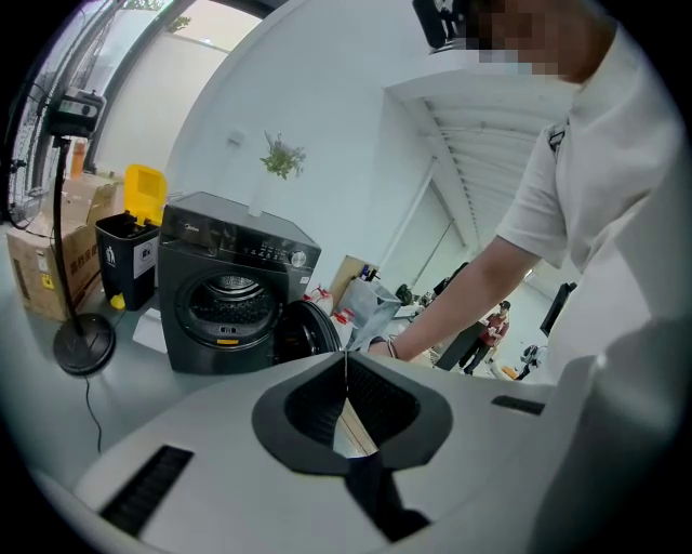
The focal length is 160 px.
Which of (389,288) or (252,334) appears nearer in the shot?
(252,334)

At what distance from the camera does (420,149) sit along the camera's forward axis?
62.05 inches

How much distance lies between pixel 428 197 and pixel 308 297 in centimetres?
240.8

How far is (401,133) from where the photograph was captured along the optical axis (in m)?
1.340

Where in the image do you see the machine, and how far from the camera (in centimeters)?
(233,292), 74.2 centimeters

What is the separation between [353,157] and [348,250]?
0.908m

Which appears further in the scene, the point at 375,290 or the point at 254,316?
the point at 375,290

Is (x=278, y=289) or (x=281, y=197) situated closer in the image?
(x=278, y=289)

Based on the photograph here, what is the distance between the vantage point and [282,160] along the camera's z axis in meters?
0.578

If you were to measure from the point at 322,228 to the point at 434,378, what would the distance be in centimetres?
147.6

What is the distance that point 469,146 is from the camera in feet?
4.502

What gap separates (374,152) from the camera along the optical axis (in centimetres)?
131.2

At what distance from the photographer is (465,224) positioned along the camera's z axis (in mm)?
3261

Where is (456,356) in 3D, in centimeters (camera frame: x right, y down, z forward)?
(173.2, 126.8, 213.1)

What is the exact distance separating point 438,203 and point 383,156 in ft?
5.523

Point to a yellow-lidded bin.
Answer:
(130, 245)

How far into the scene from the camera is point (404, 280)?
2996 mm

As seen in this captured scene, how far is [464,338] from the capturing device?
2123 mm

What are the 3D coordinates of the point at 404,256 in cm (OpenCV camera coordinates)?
(96.7, -31.2, 260.5)
